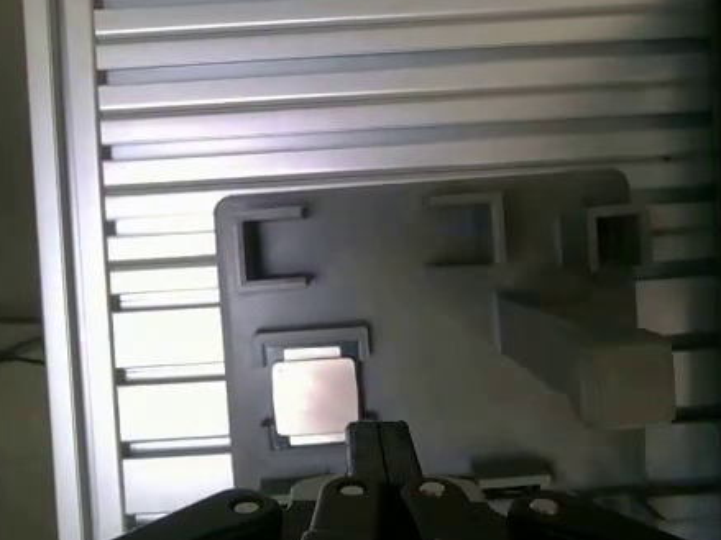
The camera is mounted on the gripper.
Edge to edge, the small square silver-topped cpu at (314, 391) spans 0.041 meters.
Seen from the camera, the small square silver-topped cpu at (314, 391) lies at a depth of 0.318 meters.
